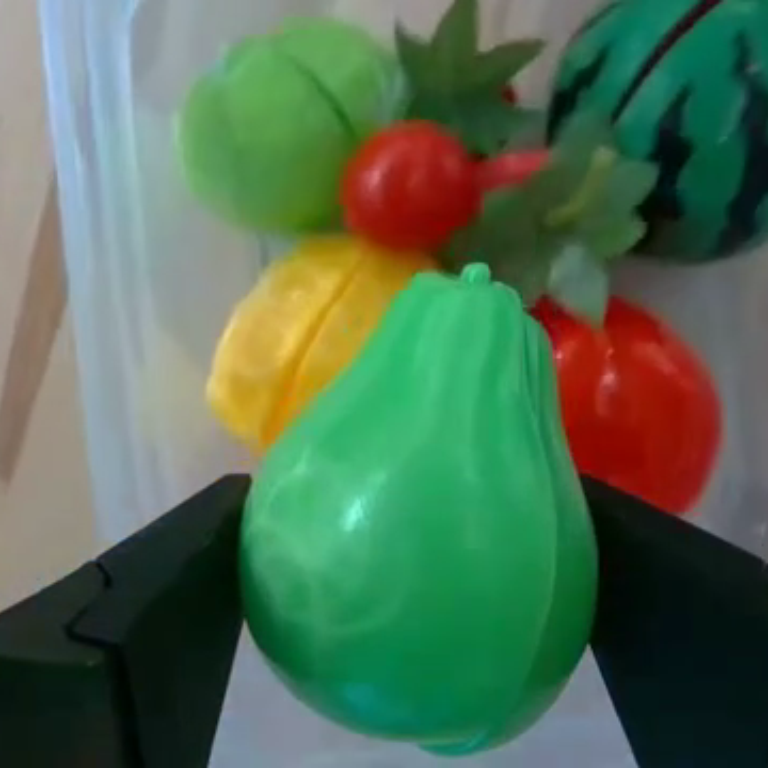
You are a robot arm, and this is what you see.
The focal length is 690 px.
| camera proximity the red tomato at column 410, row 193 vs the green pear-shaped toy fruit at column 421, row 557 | green pear-shaped toy fruit |
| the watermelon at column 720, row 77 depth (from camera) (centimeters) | 13 |
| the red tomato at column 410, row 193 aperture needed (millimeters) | 25 |
